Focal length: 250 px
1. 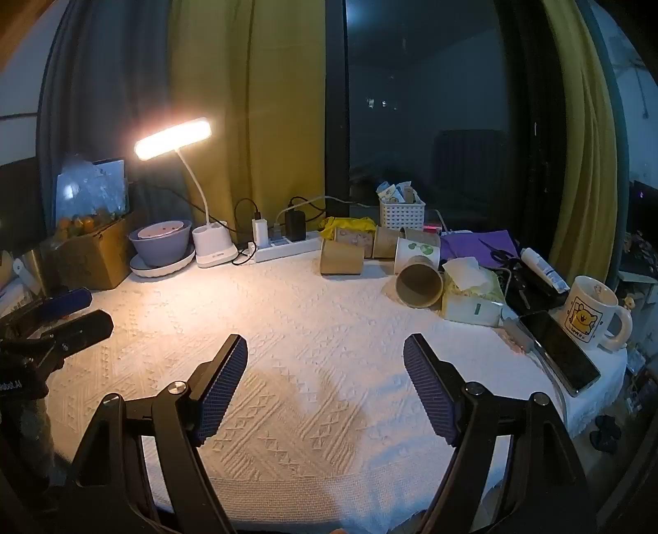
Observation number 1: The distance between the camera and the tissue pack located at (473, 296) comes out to 0.31 metres.
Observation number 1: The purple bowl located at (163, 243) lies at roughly 0.47 metres from the camera.
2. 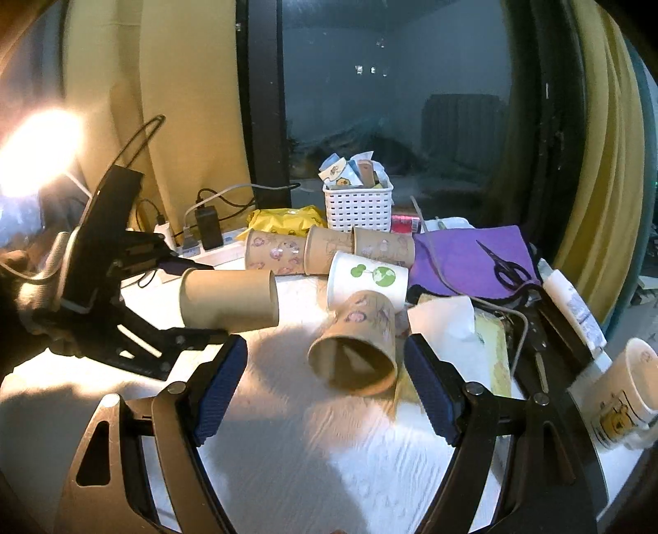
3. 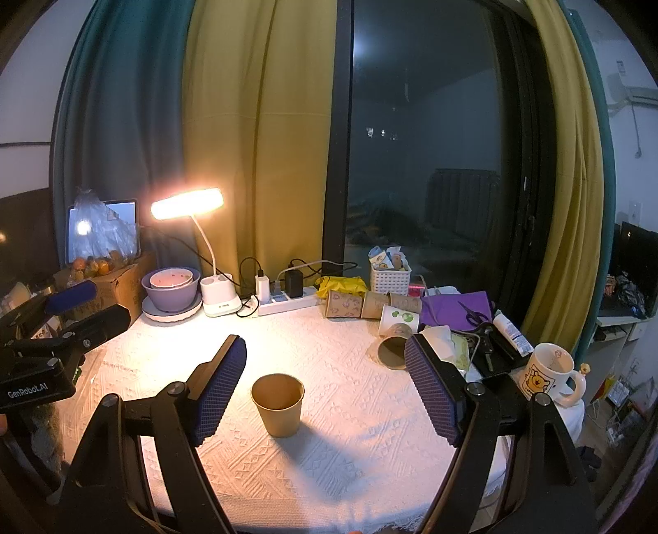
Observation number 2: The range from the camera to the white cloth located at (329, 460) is 0.16 metres.
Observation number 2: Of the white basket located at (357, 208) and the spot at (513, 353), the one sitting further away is the white basket located at (357, 208).
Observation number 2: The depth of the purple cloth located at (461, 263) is 0.32 metres.
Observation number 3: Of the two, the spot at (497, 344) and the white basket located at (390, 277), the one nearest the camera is the spot at (497, 344).
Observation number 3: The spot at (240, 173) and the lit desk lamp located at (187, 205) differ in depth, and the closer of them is the lit desk lamp located at (187, 205).
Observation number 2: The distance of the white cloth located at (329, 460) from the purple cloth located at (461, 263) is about 0.29 metres.
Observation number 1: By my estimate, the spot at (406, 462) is 0.17 metres from the camera.
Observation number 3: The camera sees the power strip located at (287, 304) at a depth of 0.64 metres.
